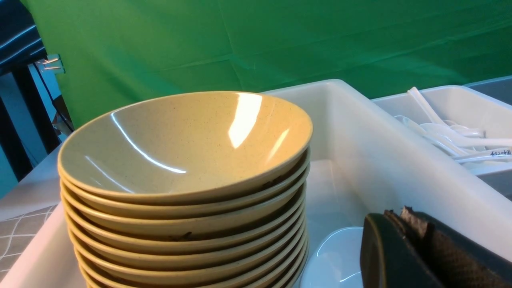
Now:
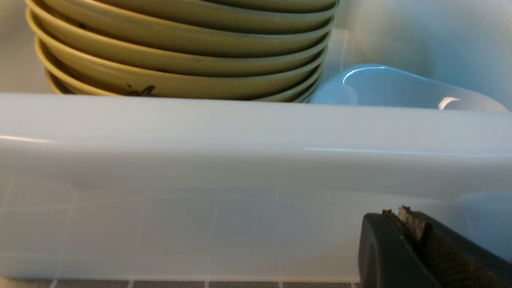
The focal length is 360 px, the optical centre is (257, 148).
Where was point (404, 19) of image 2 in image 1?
[366, 156]
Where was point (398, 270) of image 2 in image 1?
on the gripper
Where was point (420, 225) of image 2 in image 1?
on the gripper
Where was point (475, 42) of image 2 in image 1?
[416, 185]
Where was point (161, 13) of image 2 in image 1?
[177, 266]
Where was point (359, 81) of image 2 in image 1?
[331, 246]
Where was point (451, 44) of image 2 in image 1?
[401, 183]
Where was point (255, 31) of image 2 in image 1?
[241, 256]
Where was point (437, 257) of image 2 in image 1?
on the gripper
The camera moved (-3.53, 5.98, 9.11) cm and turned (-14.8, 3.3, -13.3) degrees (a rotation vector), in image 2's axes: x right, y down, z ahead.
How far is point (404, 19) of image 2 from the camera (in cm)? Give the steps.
Match in image 1: (366, 156)
Lens distortion: small
Corrected for the turn = (366, 156) rotated by (14.8, -3.3, 13.3) degrees = (352, 86)
Shift in y = 86 − 19 = 67 px
Pixels from centre = 86 − 148 = -62 px
Depth = (focal length × move down − pixels from centre × move ahead) / shift = (360 × 5.98 − (-62) × 9.11) / 67 = (2152.8 − (-564.82)) / 67 = 2717.62 / 67 = 40.6 cm
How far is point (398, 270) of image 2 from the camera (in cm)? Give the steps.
Match in image 1: it moves with the camera, so can't triangulate
Estimated depth ≈ 8.5 cm
